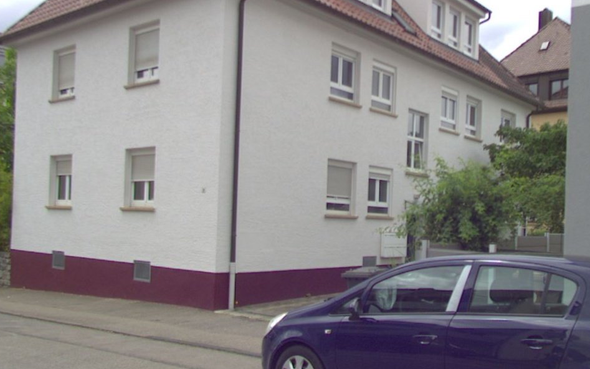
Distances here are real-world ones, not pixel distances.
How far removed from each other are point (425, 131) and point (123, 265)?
9891 mm

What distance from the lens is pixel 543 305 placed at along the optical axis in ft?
14.0

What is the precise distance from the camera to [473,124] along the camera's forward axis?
873 inches

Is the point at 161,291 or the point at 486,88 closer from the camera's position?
the point at 161,291

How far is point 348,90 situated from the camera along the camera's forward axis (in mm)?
16590

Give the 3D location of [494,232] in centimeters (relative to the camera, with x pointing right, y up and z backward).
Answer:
(338, -79, -1035)

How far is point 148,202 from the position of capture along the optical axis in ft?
48.7

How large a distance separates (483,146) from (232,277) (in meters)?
12.6

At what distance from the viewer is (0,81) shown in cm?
2252

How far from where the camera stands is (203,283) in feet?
42.7

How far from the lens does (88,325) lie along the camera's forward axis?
37.6 feet

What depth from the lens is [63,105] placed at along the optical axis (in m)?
17.3

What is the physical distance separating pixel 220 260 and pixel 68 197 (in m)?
6.61

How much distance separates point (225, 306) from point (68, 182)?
278 inches

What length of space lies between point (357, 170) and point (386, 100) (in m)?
2.54

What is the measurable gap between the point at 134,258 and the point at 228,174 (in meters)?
3.47

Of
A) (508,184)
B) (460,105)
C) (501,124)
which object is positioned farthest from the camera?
(501,124)

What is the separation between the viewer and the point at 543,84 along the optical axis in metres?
31.0

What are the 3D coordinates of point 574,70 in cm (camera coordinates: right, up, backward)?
(366, 145, -806)

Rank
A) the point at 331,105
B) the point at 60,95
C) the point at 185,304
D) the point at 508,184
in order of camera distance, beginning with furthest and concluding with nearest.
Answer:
the point at 60,95
the point at 331,105
the point at 185,304
the point at 508,184

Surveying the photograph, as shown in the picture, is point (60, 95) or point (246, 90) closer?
point (246, 90)

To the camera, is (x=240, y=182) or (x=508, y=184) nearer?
(x=508, y=184)

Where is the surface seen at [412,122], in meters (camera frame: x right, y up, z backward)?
(3.58, 1.81, -18.84)
